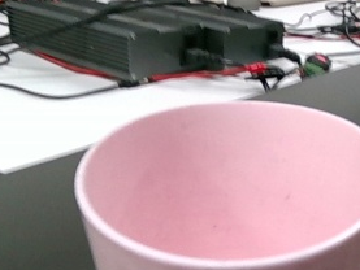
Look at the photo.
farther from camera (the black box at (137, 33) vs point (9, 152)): the black box at (137, 33)
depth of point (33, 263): 267 millimeters
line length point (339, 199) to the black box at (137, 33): 469 millimeters
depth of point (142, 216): 137 millimeters
